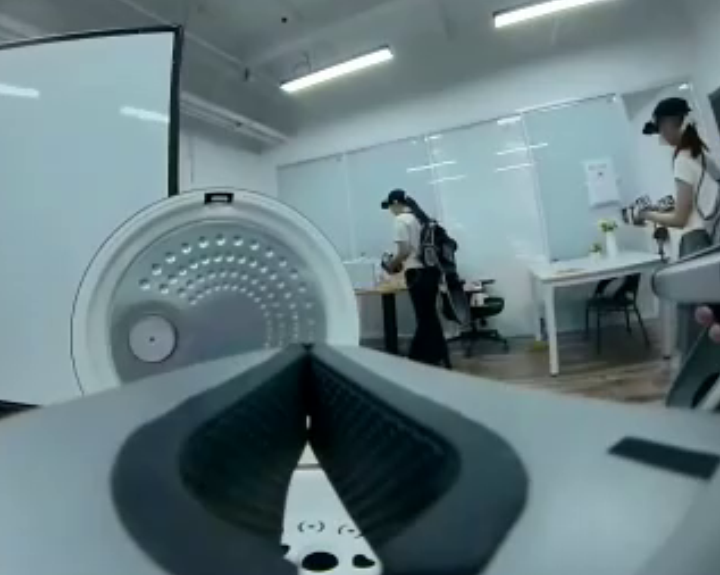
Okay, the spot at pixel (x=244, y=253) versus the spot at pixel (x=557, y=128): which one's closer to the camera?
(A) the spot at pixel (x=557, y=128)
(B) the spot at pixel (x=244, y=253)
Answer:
B
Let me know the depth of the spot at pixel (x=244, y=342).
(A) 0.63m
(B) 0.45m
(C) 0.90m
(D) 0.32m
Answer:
D
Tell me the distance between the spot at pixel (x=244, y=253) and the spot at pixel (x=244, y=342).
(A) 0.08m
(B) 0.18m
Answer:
A
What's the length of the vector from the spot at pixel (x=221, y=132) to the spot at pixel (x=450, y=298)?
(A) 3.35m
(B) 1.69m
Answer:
A
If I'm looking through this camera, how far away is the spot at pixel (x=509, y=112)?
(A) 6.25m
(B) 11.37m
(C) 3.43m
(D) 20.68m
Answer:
C
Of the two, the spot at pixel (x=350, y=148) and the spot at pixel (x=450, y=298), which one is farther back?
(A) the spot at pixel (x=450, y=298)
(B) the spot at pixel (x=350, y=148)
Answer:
B
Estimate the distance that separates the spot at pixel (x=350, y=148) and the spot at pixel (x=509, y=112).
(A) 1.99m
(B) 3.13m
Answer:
A
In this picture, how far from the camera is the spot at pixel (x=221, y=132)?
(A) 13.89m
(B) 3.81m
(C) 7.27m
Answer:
B
